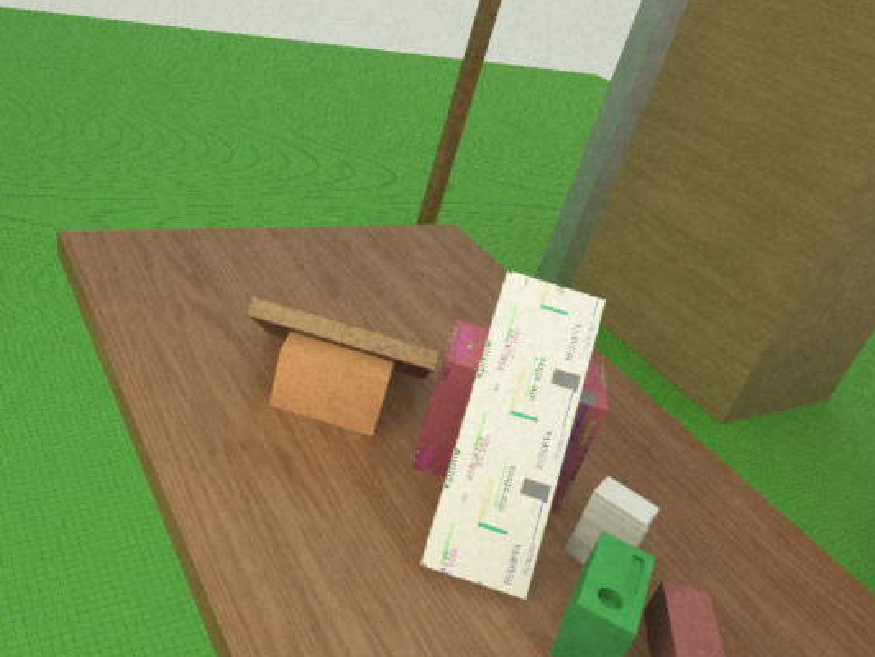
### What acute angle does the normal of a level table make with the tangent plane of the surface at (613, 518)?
0°

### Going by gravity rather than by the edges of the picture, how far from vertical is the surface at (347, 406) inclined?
0°

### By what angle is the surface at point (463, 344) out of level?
0°

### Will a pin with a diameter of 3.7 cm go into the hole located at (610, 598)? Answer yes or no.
no

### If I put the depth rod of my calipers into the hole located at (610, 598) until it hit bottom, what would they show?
1.0 cm

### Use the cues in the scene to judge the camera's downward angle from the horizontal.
30°

